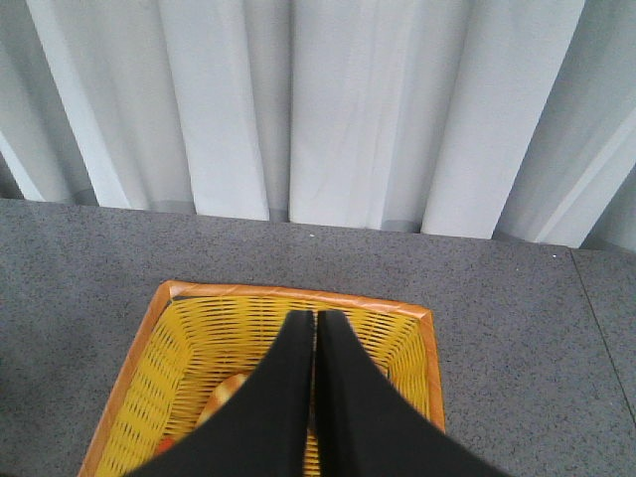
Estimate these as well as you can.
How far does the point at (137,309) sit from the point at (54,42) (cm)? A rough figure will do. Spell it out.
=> Thirty centimetres.
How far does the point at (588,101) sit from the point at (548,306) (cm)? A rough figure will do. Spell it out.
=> Twenty-four centimetres.
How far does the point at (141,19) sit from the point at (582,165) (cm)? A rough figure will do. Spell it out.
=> Fifty centimetres.
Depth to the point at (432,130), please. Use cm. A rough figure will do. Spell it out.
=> Fifty-nine centimetres.
